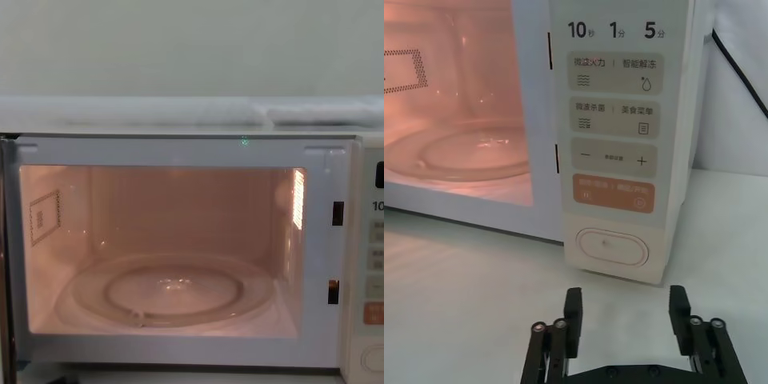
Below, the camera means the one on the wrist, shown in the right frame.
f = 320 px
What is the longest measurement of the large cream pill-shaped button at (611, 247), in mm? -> 57
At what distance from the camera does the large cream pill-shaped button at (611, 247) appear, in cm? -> 24.1
